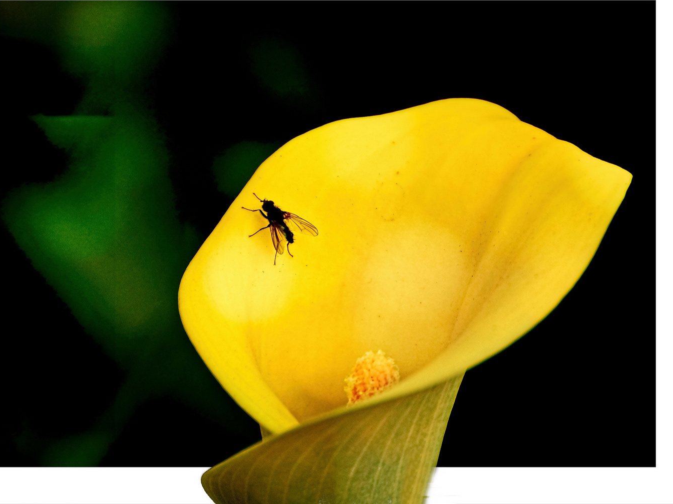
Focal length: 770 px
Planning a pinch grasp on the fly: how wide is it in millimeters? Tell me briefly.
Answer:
The width across the fly works out to 8 millimeters.
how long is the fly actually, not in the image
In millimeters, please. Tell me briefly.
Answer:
At its longest, the fly measures roughly 12 millimeters.
